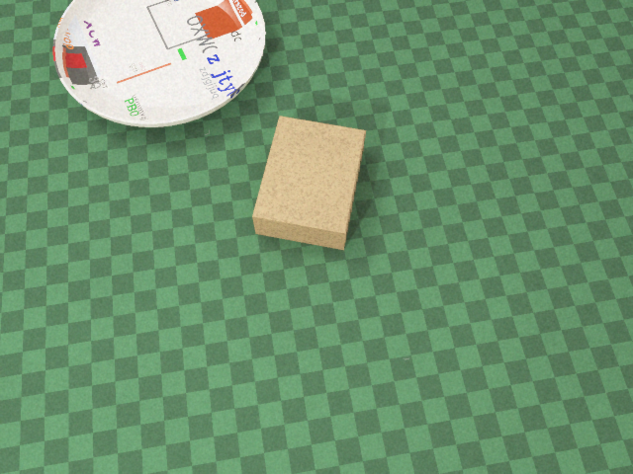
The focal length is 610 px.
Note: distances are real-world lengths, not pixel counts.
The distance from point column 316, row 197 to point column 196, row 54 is 14.7 centimeters.
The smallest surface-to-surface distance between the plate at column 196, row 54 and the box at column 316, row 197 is 3.5 centimeters.
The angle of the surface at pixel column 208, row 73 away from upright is 90°.
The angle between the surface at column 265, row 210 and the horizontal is 0°.
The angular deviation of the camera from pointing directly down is 24°.
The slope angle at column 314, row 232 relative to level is 89°.
